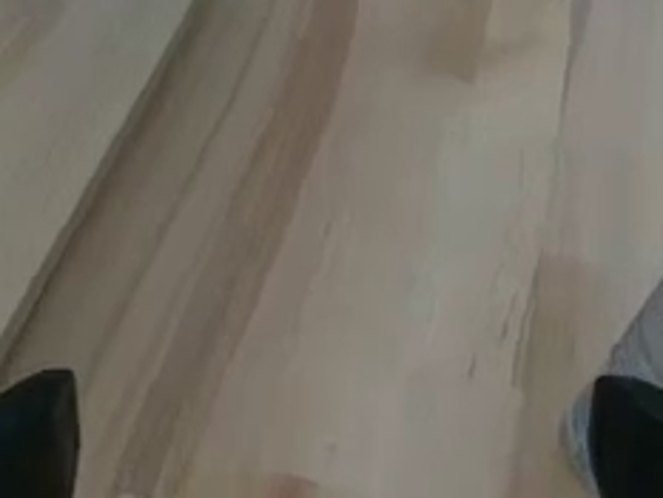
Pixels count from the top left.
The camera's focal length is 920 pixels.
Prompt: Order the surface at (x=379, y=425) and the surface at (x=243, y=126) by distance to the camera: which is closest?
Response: The surface at (x=379, y=425).

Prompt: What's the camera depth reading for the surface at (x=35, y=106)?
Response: 0.379m.

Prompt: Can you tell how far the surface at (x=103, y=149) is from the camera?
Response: 0.369m.

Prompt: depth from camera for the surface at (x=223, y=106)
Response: 0.461m.

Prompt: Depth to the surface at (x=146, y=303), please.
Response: 0.379m.

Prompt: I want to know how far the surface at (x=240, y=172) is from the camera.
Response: 0.434m.

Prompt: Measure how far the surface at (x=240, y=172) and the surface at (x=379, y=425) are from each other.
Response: 0.142m.

